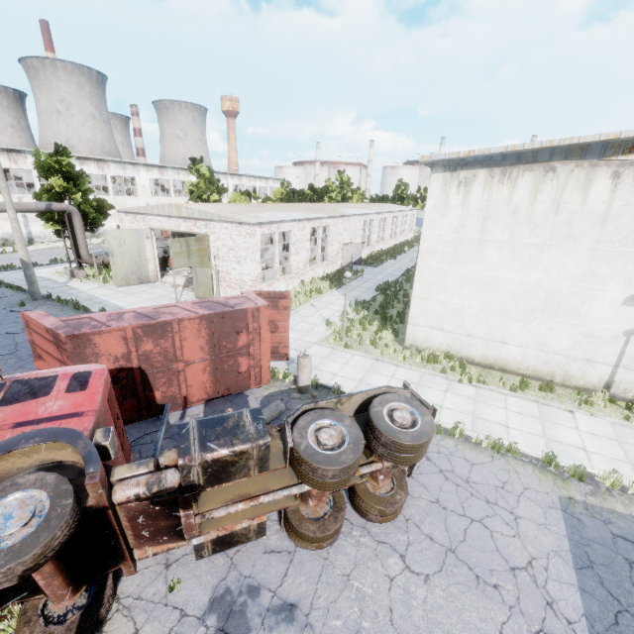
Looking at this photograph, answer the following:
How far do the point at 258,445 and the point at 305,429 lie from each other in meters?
0.94

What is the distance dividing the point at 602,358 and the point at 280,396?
38.5 feet

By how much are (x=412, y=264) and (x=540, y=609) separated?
31.8 meters

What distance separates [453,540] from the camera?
21.8 ft

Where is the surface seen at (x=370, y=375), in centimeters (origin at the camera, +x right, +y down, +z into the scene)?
(215, 235, 1262)

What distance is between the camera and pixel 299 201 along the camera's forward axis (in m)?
52.2

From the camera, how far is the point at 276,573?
593 cm

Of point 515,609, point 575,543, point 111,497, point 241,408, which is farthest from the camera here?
point 241,408

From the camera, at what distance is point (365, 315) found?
60.1 ft

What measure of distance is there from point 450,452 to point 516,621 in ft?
12.6

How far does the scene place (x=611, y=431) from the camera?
32.8ft

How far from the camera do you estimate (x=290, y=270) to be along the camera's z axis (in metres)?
23.4

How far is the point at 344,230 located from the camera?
3031 centimetres

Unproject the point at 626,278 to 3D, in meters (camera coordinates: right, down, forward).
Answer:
(10.32, -1.27, 10.57)

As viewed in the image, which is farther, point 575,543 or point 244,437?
point 575,543

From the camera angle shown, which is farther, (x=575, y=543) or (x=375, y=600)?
(x=575, y=543)

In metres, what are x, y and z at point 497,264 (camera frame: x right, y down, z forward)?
(6.94, -2.03, 12.17)

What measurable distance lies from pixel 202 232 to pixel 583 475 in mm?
20944

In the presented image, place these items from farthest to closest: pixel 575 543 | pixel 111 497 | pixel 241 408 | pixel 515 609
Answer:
pixel 241 408 → pixel 575 543 → pixel 515 609 → pixel 111 497

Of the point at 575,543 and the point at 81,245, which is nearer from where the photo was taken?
the point at 575,543

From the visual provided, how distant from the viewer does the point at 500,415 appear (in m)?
10.6

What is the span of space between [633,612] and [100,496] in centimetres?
912

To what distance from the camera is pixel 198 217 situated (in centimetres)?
1975
